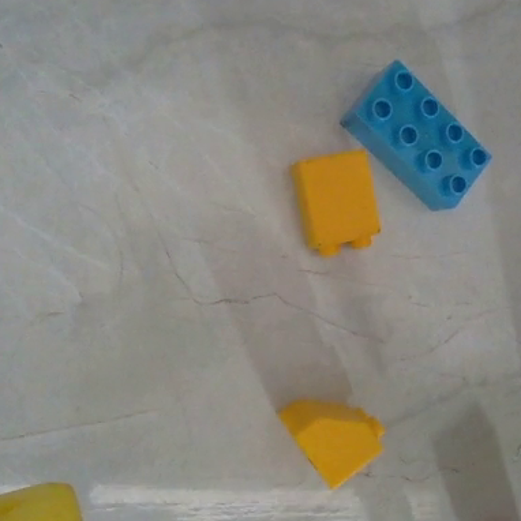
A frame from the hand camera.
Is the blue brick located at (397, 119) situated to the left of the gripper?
No.
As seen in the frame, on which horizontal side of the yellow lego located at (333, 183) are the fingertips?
Left.
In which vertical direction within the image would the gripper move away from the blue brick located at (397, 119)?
Down.
